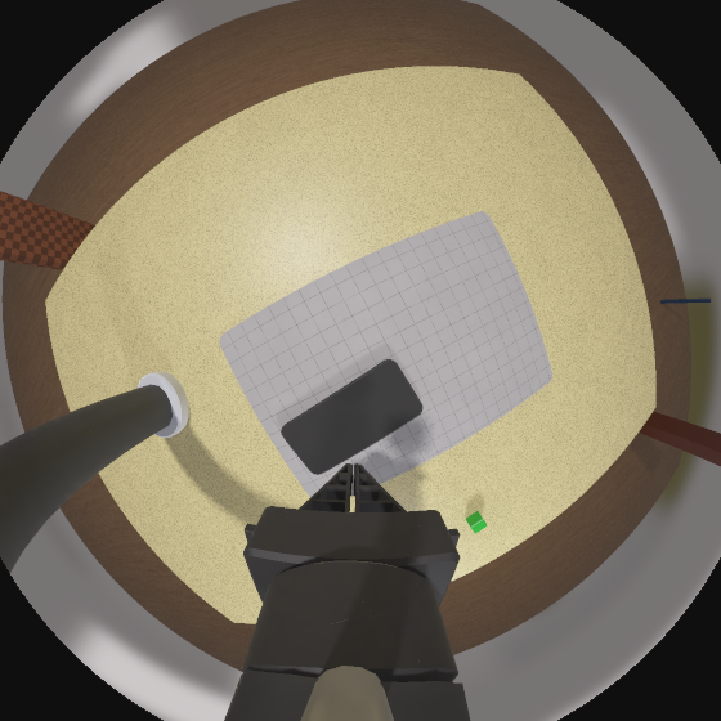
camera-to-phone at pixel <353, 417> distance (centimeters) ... 28.2
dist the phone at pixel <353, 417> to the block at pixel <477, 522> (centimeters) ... 24.9
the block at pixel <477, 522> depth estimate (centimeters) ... 29.5
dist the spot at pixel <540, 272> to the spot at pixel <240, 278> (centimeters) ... 39.5
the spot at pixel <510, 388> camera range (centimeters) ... 29.6
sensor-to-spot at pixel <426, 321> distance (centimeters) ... 28.2
